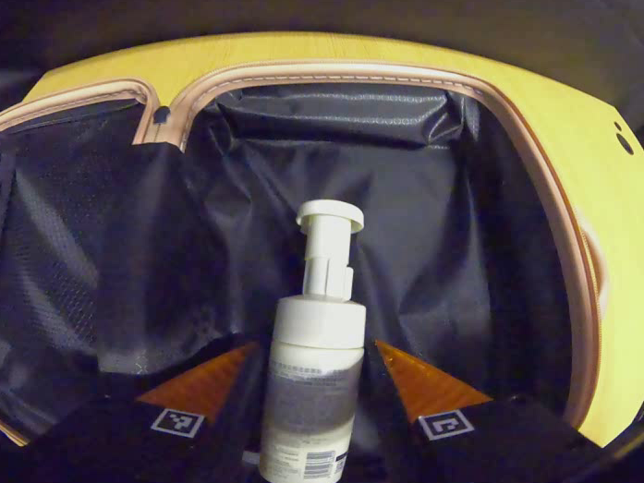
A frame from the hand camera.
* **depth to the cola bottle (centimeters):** not in the image
* **pixel of the open suitcase:** (466, 181)
* **white pump bottle position in the image:** (313, 366)
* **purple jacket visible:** NO
* **pixel (350, 88) depth (from camera) (centimeters):** 17.4
